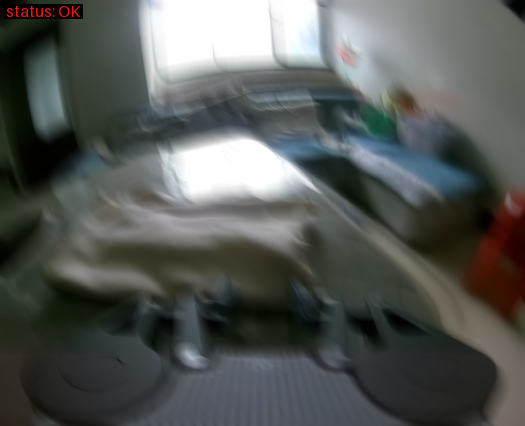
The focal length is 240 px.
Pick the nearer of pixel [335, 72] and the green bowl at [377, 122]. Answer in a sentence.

The closer one is the green bowl at [377, 122].

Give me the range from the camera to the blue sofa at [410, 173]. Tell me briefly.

3.7 feet or so.

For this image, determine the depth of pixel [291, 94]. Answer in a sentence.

Pixel [291, 94] sits about 6.5 feet away.

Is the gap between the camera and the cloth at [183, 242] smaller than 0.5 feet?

no

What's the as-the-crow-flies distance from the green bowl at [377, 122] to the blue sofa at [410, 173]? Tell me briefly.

Roughly 2.9 feet.

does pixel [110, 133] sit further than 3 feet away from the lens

yes

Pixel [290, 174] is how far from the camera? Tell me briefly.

1.2 feet or so.

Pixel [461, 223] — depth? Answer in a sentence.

I'd say 3.9 feet.

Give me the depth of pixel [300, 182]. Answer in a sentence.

Pixel [300, 182] sits about 1.2 feet away.

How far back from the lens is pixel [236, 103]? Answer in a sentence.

It's 5.8 feet away.

